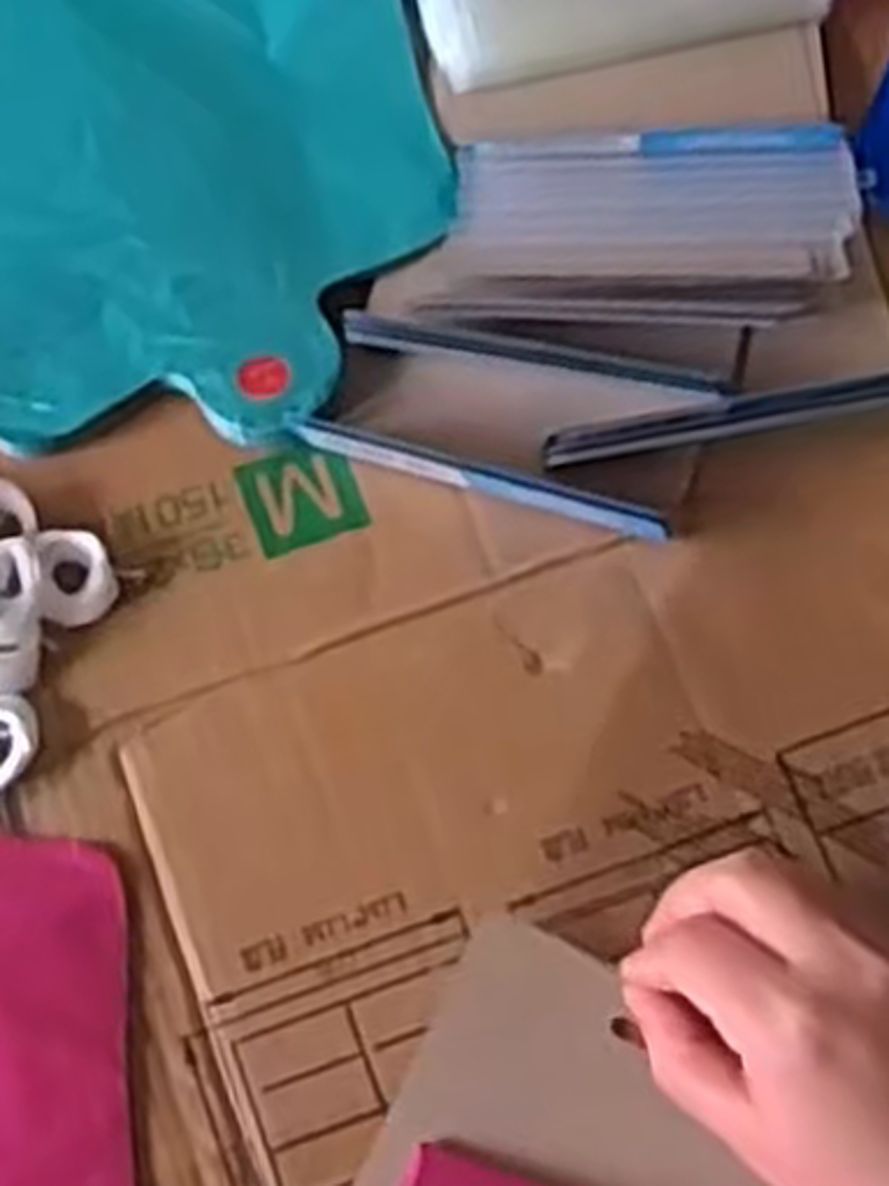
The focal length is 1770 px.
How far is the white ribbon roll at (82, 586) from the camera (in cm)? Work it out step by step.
Opposite edges: (74, 528), (74, 631)
Real size ≈ 2.9 cm
Size in pixels = 631 − 528 = 103 px
Depth = focal length × real size ÷ size in pixels = 1770 × 2.9 ÷ 103 = 49.8 cm
